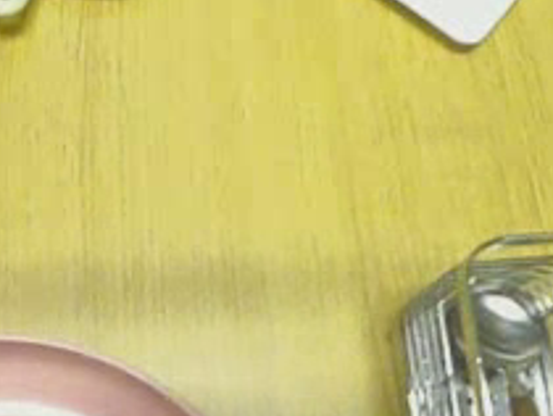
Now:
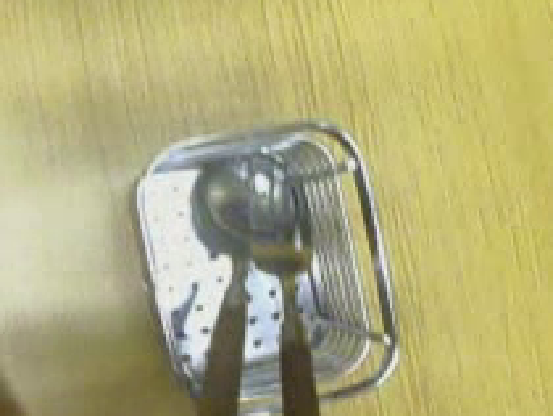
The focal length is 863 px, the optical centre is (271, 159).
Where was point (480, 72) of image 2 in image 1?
out of view
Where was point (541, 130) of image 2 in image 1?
out of view
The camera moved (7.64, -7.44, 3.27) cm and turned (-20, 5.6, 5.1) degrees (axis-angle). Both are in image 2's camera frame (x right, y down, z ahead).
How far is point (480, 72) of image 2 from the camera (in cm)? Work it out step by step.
Same point in image 1: out of view, so can't triangulate
Estimated depth ≈ 40.8 cm
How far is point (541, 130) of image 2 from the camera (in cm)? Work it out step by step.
Same point in image 1: out of view, so can't triangulate
Estimated depth ≈ 41.1 cm
